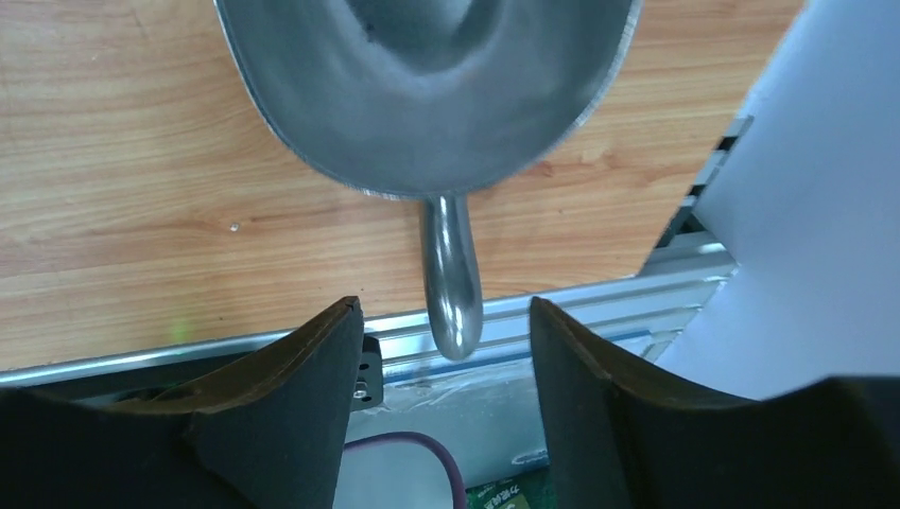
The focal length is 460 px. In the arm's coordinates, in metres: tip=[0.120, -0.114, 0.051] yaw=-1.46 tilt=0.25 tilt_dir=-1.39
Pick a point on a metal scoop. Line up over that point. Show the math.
Metal scoop: at (425, 94)
Going straight down, the gripper lands at: (423, 292)
Gap right in the picture ≈ 0.008 m
Gap up in the picture ≈ 0.061 m
Picture right, in the arm's axes = (cos(yaw), sin(yaw)) = (cos(-1.46), sin(-1.46)) = (0.111, -0.994)
Picture up, in the arm's axes = (-sin(yaw), cos(yaw)) = (0.994, 0.111)
Move = gap right × picture right + gap up × picture up = 0.008 × (0.111, -0.994) + 0.061 × (0.994, 0.111) = (0.062, -0.001) m
Goal = tip + move = (0.120, -0.114) + (0.062, -0.001) = (0.182, -0.115) m
Distance to move = √(0.062² + (-0.001)²) = 0.062 m
Already lined up (within 0.02 m)? 0.062 ≥ 0.02, so no
